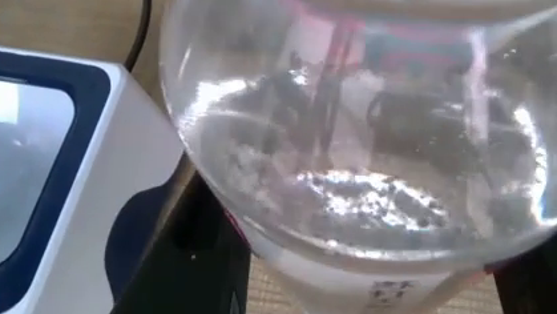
**Question:** How far into the scene is point (126, 265), counting from the camera? Roughly is fine.
**Answer:** 17 cm or so.

**Question:** Tell me the distance from the viewpoint to point (140, 69). Roughly is fine.
**Answer:** The camera is 26 cm from point (140, 69).

**Question:** Tell me which of point (25, 229) and point (32, 31) is more distant from the lens.
**Answer:** point (32, 31)

**Question:** I need to know if point (105, 139) is closer than 7.3 cm to the camera. (yes/no)
**Answer:** no

**Question:** Give an estimate of the distance between point (32, 31) and point (140, 69). Roughly is fine.
**Answer:** Somewhere around 8 cm.

**Question:** Find the distance between point (37, 113) and the camera. Roughly is fine.
**Answer:** Maybe 17 cm.

